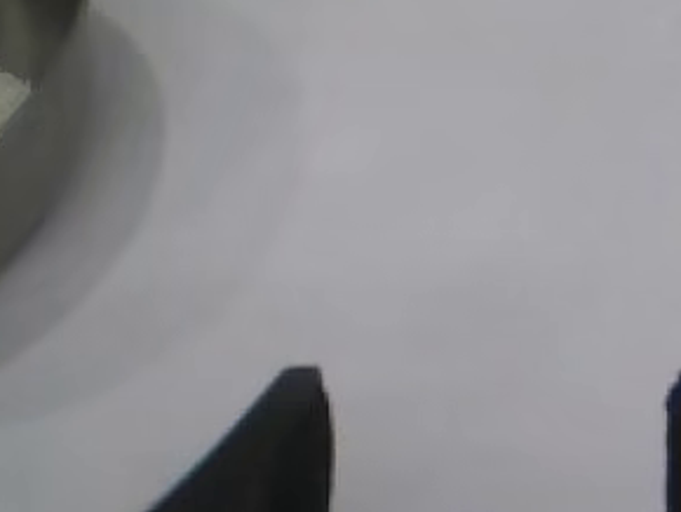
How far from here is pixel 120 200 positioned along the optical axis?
0.448 meters

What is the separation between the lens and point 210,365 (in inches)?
15.69

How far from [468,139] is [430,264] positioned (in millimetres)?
56

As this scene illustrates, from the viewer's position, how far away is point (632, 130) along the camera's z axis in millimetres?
422

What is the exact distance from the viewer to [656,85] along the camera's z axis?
0.433 metres

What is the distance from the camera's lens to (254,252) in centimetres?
42.2

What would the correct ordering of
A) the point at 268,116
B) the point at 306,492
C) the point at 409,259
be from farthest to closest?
the point at 268,116 → the point at 409,259 → the point at 306,492

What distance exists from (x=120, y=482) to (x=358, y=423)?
72 millimetres

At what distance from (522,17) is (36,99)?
194 mm

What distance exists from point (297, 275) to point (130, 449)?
0.075 m

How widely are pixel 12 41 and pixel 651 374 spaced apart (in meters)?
0.279

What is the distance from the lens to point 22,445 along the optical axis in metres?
0.395

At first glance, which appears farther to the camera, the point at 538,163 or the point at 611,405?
the point at 538,163

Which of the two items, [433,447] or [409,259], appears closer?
[433,447]

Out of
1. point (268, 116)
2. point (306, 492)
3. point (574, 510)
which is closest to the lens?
point (306, 492)

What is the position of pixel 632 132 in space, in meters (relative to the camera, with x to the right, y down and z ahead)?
(0.104, -0.044, 0.422)

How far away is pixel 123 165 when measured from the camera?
458 mm

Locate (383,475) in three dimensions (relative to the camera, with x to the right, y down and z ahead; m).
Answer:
(0.013, 0.064, 0.364)

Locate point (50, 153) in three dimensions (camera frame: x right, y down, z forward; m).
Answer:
(-0.091, -0.033, 0.399)

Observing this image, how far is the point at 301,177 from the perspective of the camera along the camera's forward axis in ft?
1.439

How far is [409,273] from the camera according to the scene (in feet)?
1.327

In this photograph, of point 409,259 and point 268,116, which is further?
point 268,116

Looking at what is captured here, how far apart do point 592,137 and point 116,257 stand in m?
0.172
